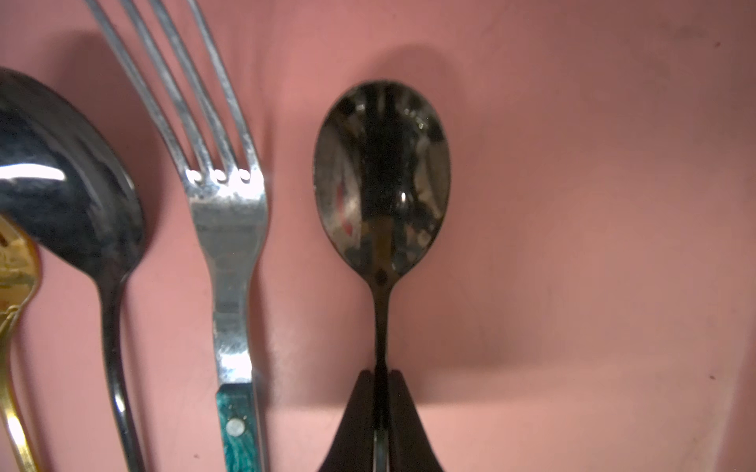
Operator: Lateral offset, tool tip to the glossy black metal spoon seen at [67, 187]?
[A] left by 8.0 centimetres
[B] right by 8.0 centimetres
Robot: A
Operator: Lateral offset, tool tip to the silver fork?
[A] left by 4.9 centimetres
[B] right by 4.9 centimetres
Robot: A
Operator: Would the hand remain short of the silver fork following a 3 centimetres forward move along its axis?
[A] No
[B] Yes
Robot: A
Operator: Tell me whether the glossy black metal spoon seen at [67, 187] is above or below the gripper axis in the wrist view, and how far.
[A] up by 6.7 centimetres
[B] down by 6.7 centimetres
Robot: A
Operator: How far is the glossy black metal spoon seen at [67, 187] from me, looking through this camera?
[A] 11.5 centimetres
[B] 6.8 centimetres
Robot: B
